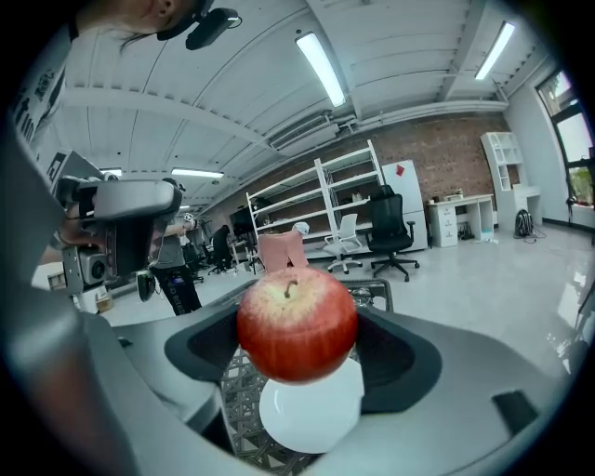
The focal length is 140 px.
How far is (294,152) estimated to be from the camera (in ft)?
8.433

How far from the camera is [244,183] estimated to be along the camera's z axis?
3.605m

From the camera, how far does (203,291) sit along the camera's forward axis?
229.5 centimetres

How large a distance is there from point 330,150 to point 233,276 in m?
3.335

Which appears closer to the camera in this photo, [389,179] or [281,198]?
[389,179]

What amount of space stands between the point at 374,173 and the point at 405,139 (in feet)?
3.775

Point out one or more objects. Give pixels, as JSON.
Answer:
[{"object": "plate", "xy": [311, 414]}, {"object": "apple", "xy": [297, 322]}]

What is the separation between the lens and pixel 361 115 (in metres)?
1.832

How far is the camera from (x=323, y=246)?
285.2 centimetres

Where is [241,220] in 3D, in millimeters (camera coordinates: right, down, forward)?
(-1480, -393, 3495)

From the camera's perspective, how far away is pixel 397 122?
180.7 cm

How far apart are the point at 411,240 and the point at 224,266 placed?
4.003 m

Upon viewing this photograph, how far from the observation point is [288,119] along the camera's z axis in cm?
193.3

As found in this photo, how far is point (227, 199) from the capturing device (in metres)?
4.193

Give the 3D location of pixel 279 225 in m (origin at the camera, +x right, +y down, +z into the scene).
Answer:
(-0.425, -0.237, 3.153)

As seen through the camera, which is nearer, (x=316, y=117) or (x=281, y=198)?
(x=316, y=117)

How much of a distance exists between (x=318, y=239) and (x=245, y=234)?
205.5 cm

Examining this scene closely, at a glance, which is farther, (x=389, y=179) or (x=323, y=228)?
(x=323, y=228)
